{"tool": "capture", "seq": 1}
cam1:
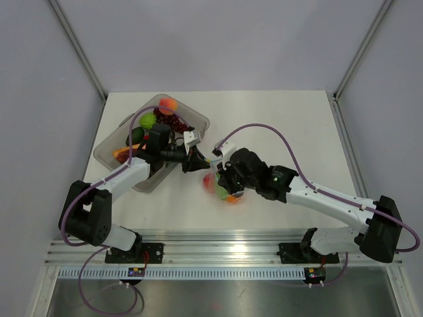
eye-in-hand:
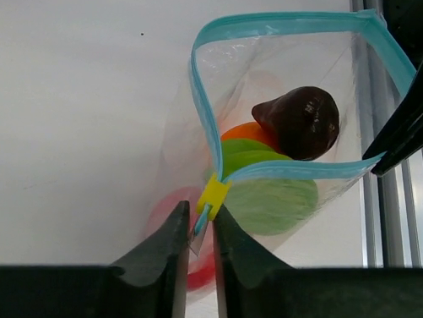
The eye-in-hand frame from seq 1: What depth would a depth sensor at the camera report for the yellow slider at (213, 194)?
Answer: 13.3 cm.
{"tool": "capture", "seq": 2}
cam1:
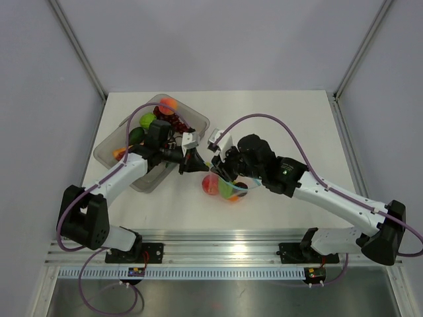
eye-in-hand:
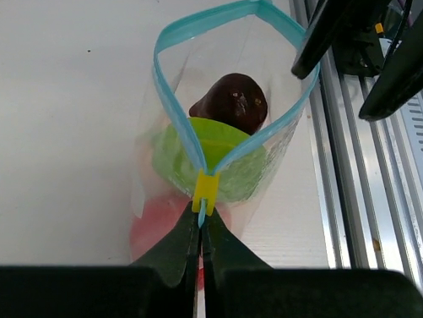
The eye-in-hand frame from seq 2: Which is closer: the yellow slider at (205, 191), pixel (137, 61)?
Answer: The yellow slider at (205, 191).
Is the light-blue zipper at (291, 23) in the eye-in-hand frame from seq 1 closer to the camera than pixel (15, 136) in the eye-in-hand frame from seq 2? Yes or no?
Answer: Yes.
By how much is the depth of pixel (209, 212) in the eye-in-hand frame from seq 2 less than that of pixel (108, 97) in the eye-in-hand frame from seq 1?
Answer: 20.8 cm.
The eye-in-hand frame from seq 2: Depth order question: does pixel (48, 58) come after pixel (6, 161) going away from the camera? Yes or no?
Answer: Yes.
